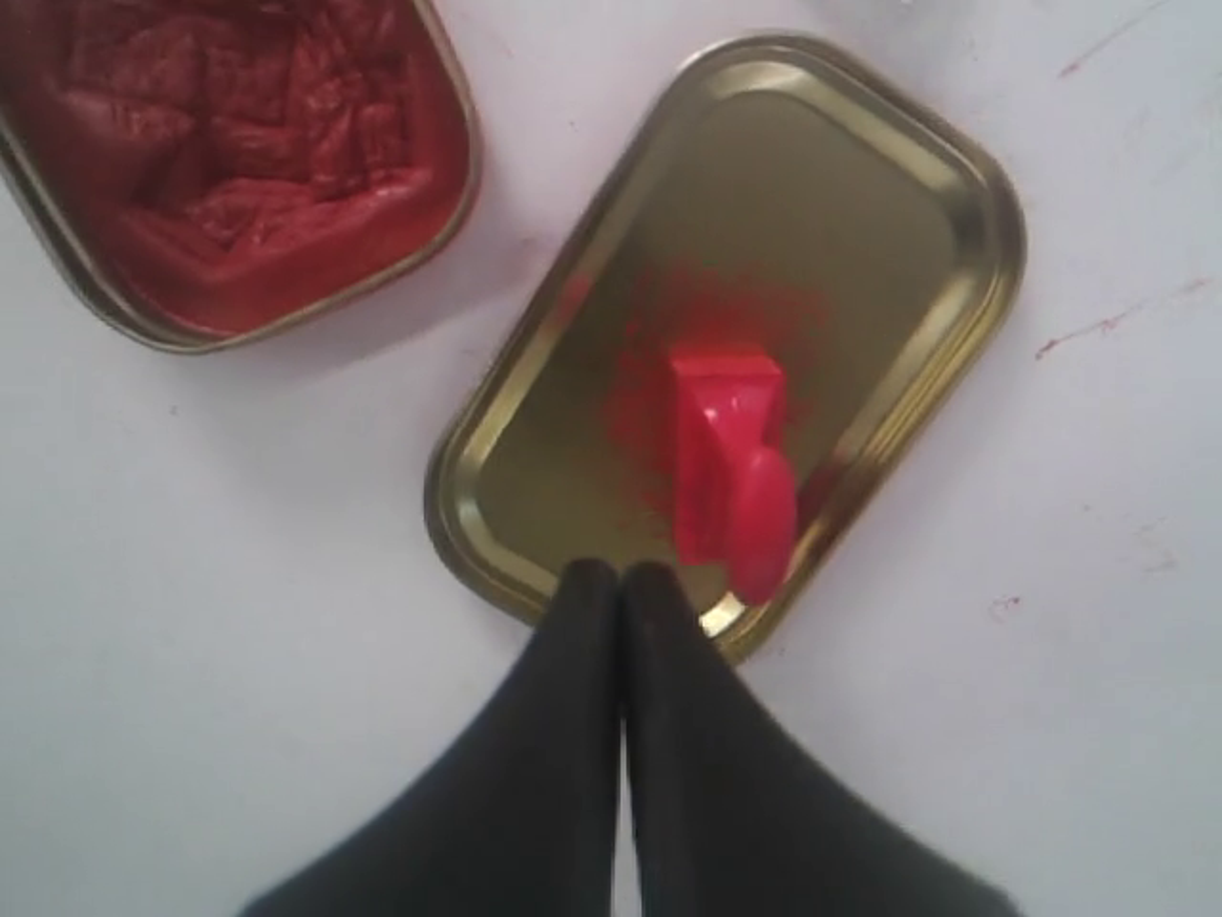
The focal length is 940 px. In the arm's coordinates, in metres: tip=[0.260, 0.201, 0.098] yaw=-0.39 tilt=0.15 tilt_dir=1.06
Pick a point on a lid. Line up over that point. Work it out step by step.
Lid: pixel (821, 209)
Where the gripper would land: (602, 486)
Offset right in the picture ≈ 0.045 m
Offset up in the picture ≈ 0.062 m
Picture right, in the arm's axes = (cos(yaw), sin(yaw)) = (cos(-0.39), sin(-0.39)) = (0.925, -0.380)
Picture up, in the arm's axes = (-sin(yaw), cos(yaw)) = (0.380, 0.925)
Move = offset right * picture right + offset up * picture up = 0.045 * (0.925, -0.380) + 0.062 * (0.380, 0.925) = (0.065, 0.040) m
New position = tip + move = (0.260, 0.201) + (0.065, 0.040) = (0.325, 0.241) m
Length of the move = sqrt(0.065^2 + 0.040^2) = 0.076 m
Lined up already (within 0.02 m)? 0.076 >= 0.02, so no
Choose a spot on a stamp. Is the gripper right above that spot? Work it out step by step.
Stamp: pixel (728, 447)
Where the gripper would land: (602, 486)
Offset right in the picture ≈ 0.020 m
Offset up in the picture ≈ 0.019 m
Picture right, in the arm's axes = (cos(yaw), sin(yaw)) = (cos(-0.39), sin(-0.39)) = (0.925, -0.380)
Picture up, in the arm's axes = (-sin(yaw), cos(yaw)) = (0.380, 0.925)
Move = offset right * picture right + offset up * picture up = 0.020 * (0.925, -0.380) + 0.019 * (0.380, 0.925) = (0.026, 0.010) m
New position = tip + move = (0.260, 0.201) + (0.026, 0.010) = (0.286, 0.211) m
Length of the move = sqrt(0.026^2 + 0.010^2) = 0.028 m
Lined up (within 0.02 m)? 0.028 >= 0.02, so no
